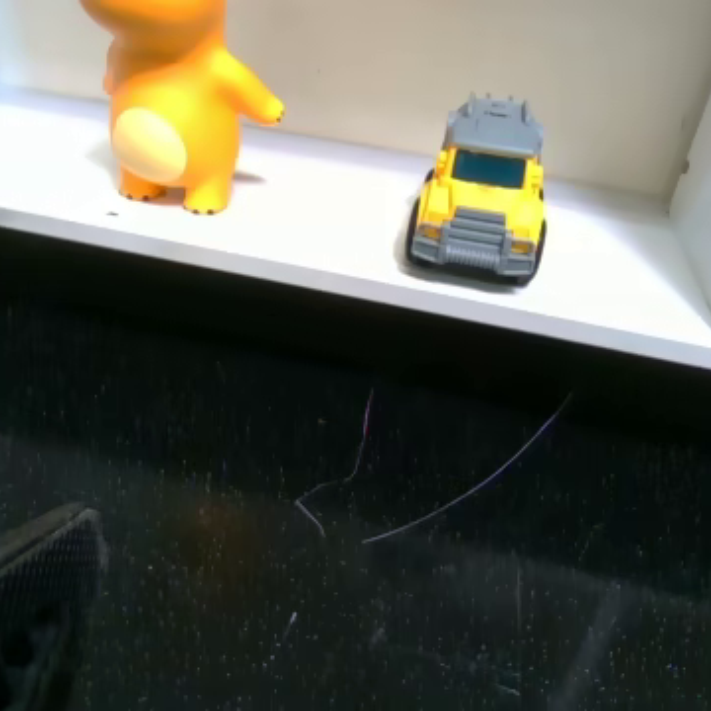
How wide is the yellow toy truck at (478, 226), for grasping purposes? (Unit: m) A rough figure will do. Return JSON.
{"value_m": 0.05}
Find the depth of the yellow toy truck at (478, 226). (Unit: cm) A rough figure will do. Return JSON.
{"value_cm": 28}
